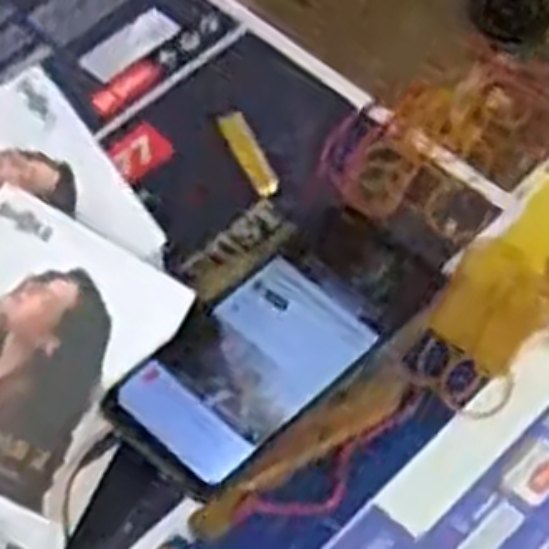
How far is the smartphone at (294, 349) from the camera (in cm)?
57.0
